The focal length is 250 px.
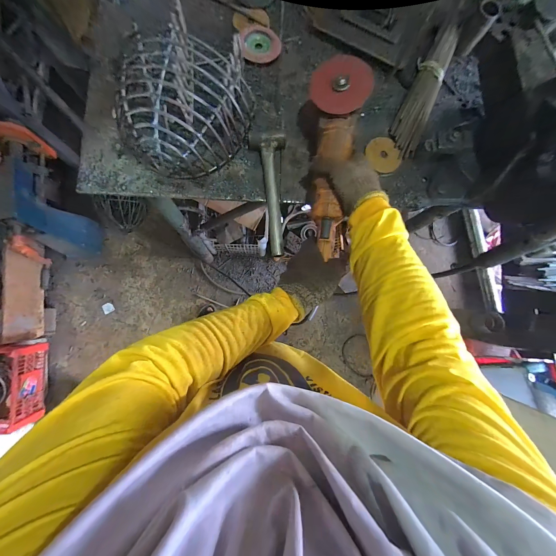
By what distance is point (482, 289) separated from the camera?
140.0cm

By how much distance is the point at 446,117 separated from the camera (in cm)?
52.8

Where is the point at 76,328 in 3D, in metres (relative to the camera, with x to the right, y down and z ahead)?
(-1.018, 0.256, 1.264)

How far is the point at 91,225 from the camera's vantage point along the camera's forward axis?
1278 mm

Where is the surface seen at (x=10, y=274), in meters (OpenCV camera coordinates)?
(-1.103, -0.015, 1.030)

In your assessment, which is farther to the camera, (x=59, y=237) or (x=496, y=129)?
(x=59, y=237)

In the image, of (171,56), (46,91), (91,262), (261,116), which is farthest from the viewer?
(91,262)

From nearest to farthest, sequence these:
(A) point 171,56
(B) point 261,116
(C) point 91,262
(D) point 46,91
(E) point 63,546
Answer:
(E) point 63,546, (A) point 171,56, (B) point 261,116, (D) point 46,91, (C) point 91,262

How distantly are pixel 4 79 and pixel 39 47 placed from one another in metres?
0.243

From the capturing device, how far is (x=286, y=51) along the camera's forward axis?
0.532 m

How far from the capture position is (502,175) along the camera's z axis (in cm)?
41.3

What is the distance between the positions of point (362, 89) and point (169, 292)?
1.239 meters

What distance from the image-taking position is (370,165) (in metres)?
0.512

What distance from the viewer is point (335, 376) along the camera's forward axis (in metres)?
0.379

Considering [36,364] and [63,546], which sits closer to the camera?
[63,546]

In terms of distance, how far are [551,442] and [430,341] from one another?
72.0 centimetres

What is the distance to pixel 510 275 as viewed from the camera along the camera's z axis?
109.6 centimetres

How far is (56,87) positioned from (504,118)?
5.577 ft

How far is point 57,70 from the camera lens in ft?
3.691

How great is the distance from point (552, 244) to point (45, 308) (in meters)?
1.724

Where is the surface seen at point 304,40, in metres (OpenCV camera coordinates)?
(0.056, -0.503, 0.529)

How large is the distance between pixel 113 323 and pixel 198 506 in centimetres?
141.3

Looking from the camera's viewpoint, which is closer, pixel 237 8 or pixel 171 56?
pixel 171 56
